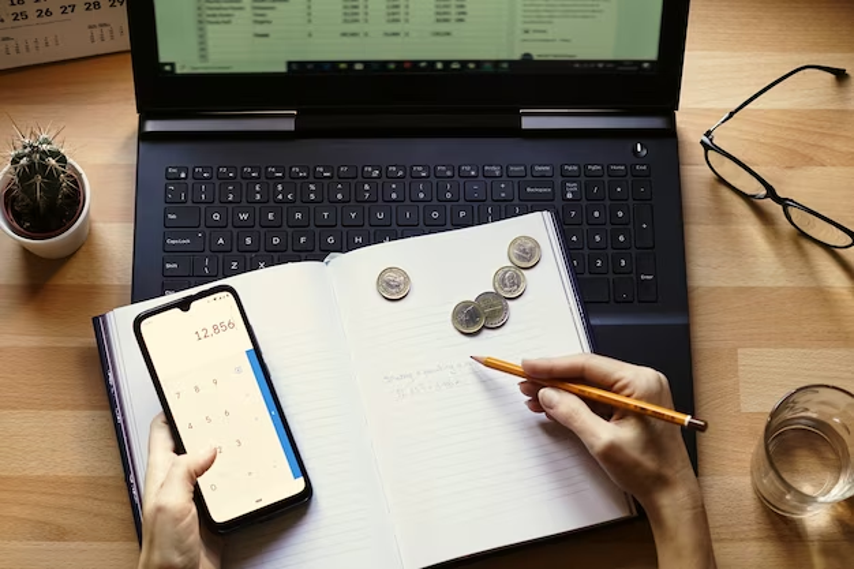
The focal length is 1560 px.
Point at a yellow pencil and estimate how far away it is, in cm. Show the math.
Pixel: (600, 395)
Edge pixels: (472, 356), (707, 427)
Span in the image = √((707 - 472)² + (427 - 356)²) = 245 px
Physical span ≈ 15.7 cm
Depth = focal length × physical span / span in the image = 1560 × 15.7 / 245 = 100.0 cm
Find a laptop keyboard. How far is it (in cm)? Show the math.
Pixel: (404, 209)
Edge pixels: (167, 213), (650, 217)
Span in the image = √((650 - 167)² + (217 - 213)²) = 483 px
Physical span ≈ 34.0 cm
Depth = focal length × physical span / span in the image = 1560 × 34.0 / 483 = 109.8 cm
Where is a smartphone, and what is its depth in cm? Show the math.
Pixel: (224, 408)
Edge pixels: (180, 299), (268, 517)
Span in the image = √((268 - 180)² + (517 - 299)²) = 235 px
Physical span ≈ 15.4 cm
Depth = focal length × physical span / span in the image = 1560 × 15.4 / 235 = 102.2 cm
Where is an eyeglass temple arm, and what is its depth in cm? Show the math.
Pixel: (774, 85)
Edge pixels: (705, 131), (842, 68)
Span in the image = √((842 - 705)² + (131 - 68)²) = 151 px
Physical span ≈ 11.2 cm
Depth = focal length × physical span / span in the image = 1560 × 11.2 / 151 = 115.7 cm
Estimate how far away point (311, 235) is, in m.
1.091
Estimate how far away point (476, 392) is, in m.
1.043
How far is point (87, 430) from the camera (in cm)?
106.3
